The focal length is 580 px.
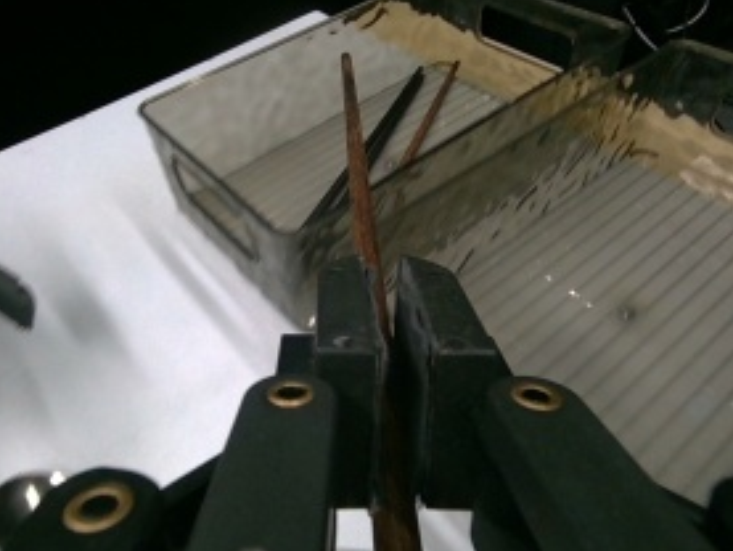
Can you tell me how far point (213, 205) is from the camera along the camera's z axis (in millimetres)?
317

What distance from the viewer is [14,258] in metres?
0.354

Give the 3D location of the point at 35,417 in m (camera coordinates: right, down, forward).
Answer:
(-0.167, 0.072, 0.279)

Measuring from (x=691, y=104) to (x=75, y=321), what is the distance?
382 millimetres

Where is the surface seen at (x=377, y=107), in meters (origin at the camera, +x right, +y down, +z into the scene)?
(0.008, -0.129, 0.438)

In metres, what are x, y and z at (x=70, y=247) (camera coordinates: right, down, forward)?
(-0.192, -0.018, 0.357)

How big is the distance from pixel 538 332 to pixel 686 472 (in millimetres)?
85

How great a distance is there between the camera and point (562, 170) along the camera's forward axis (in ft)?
1.103

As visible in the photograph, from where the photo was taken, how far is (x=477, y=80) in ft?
1.486

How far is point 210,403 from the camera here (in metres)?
0.280

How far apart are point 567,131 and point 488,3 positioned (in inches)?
6.28

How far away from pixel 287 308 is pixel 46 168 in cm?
25.0

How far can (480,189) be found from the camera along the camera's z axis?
0.288m

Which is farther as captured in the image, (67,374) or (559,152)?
(559,152)

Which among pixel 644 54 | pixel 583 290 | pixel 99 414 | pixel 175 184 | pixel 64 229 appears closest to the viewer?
pixel 99 414

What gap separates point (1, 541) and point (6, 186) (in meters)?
0.275

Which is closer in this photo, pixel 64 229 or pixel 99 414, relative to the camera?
pixel 99 414

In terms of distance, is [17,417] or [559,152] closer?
[17,417]

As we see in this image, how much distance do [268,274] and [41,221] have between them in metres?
0.195

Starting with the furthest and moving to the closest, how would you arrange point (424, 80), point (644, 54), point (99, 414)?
1. point (644, 54)
2. point (424, 80)
3. point (99, 414)

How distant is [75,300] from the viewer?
0.328 metres

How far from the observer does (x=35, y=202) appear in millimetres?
389

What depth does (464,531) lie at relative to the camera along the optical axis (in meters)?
0.236
